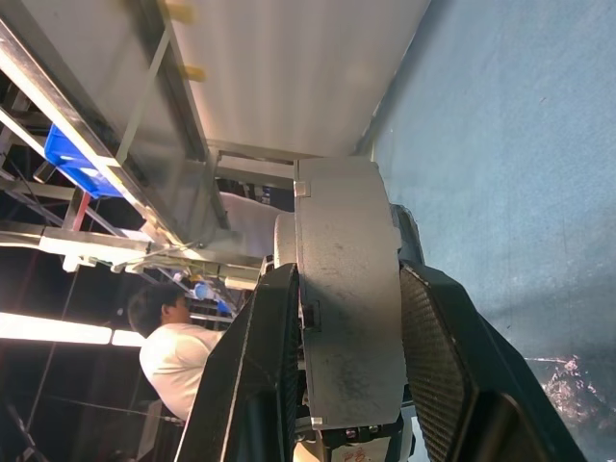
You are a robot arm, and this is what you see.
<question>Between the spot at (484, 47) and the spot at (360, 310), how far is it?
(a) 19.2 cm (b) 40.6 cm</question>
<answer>(b)</answer>
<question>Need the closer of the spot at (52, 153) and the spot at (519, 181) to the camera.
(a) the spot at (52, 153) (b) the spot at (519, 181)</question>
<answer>(b)</answer>
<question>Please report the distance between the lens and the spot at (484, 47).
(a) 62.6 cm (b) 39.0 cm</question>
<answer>(b)</answer>
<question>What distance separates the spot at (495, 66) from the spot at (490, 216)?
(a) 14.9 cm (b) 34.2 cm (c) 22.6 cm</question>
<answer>(a)</answer>
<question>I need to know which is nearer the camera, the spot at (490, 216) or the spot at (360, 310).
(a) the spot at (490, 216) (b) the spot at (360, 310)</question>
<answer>(b)</answer>
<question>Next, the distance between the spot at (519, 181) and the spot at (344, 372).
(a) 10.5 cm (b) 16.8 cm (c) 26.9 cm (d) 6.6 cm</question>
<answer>(c)</answer>
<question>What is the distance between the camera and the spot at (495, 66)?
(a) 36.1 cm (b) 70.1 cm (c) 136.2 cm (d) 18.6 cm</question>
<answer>(a)</answer>
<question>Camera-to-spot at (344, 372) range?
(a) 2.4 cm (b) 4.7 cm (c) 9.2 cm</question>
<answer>(c)</answer>
